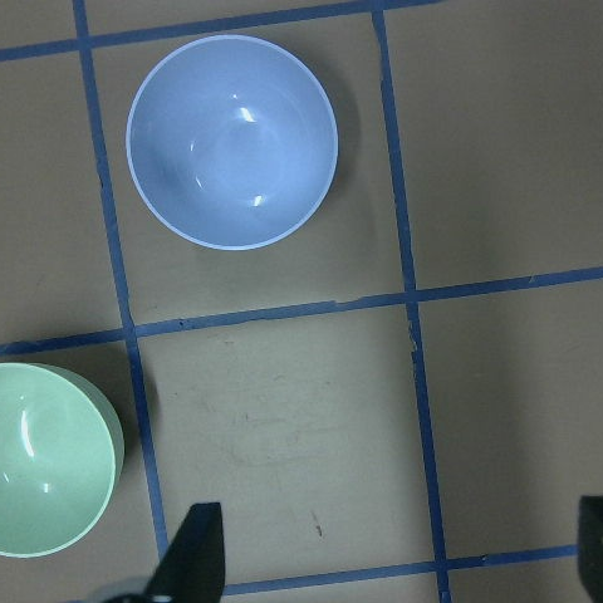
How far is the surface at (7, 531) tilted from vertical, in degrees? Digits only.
19
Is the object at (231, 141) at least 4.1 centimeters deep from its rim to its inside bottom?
yep
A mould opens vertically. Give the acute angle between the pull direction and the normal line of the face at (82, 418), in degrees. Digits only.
8
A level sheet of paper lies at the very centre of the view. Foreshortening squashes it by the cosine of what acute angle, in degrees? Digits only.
8
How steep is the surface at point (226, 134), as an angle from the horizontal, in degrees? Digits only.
6
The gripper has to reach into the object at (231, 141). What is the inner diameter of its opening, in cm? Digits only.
14.1
